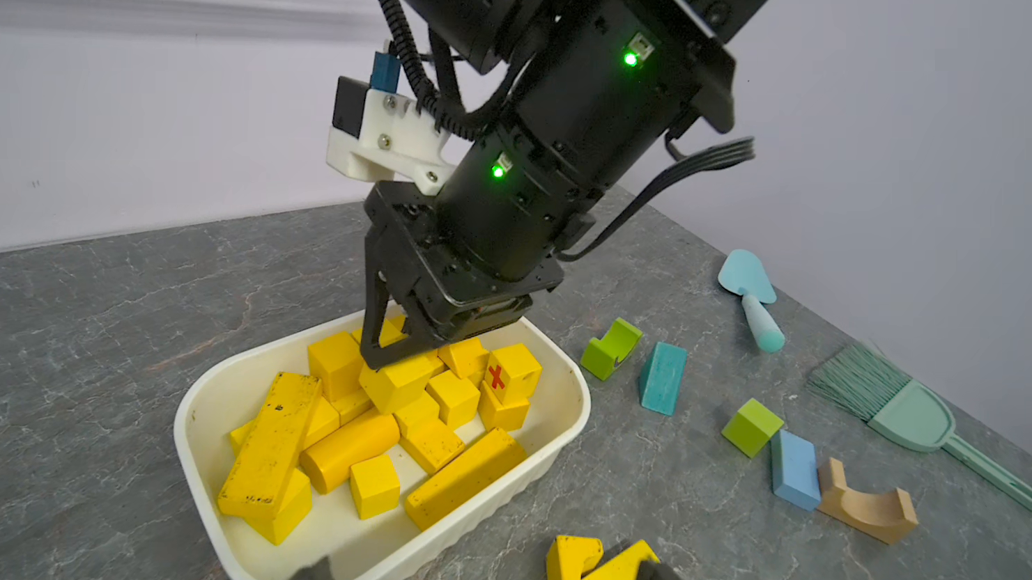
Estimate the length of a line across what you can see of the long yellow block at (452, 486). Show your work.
True span ≈ 9.0 cm
Opposite edges: (411, 518), (514, 440)
Span in the image = √((514 − 411)² + (518 − 440)²) = 129 px
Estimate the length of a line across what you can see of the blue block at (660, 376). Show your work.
True span ≈ 5.8 cm
Opposite edges: (652, 410), (669, 345)
Span in the image = √((669 − 652)² + (410 − 345)²) = 67 px
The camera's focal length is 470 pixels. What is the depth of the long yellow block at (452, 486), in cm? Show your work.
Depth = focal length × true span ÷ span in the image = 470 × 9.0 ÷ 129 = 32.8 cm
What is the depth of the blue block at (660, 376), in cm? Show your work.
Depth = focal length × true span ÷ span in the image = 470 × 5.8 ÷ 67 = 40.7 cm
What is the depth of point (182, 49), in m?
0.455
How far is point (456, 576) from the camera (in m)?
0.290
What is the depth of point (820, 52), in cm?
58.9
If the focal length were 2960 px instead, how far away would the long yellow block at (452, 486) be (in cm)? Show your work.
Depth = focal length × true span ÷ span in the image = 2960 × 9.0 ÷ 129 = 206.5 cm
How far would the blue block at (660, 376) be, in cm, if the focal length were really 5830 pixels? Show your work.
Depth = focal length × true span ÷ span in the image = 5830 × 5.8 ÷ 67 = 504.7 cm
